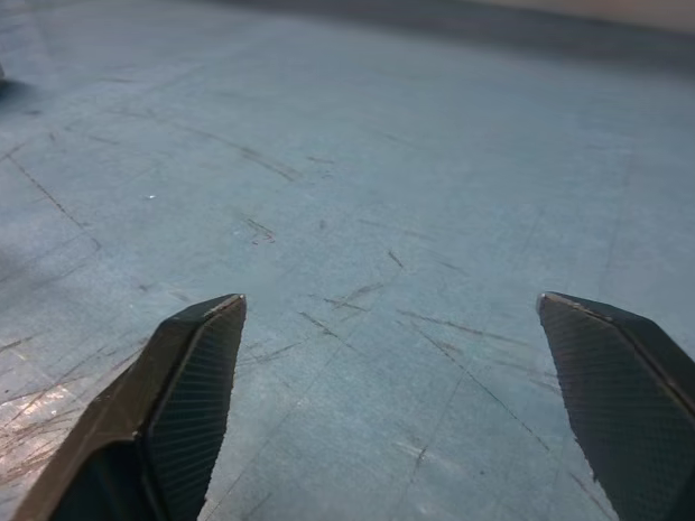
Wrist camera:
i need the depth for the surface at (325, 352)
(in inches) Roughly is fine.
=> Around 6 inches
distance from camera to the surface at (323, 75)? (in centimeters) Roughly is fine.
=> Around 34 centimeters
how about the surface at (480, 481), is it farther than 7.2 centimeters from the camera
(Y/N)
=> Y
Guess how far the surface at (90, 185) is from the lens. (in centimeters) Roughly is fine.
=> Around 23 centimeters
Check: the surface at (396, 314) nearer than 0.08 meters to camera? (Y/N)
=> N
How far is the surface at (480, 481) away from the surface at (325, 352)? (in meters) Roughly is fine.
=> Around 0.06 meters
